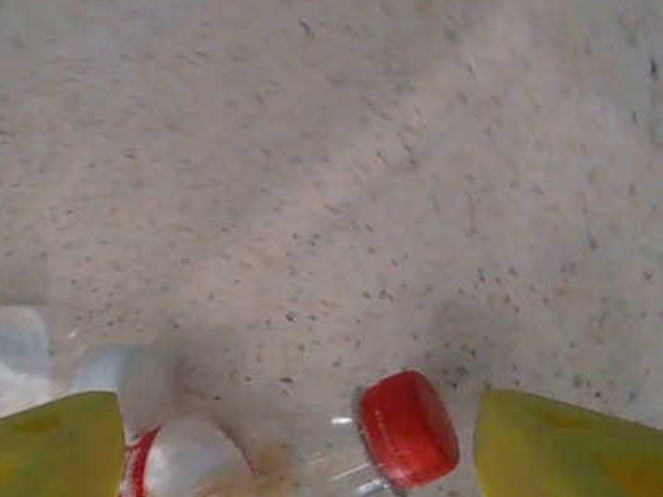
which direction does the red-capped bottle need to be dragged to reach the round red cap seen at x=408, y=429, right or left? right
With the gripper camera view in mind, would the round red cap seen at x=408, y=429 be narrower than 4 centimetres? Write 1 for yes and 0 for no. 1
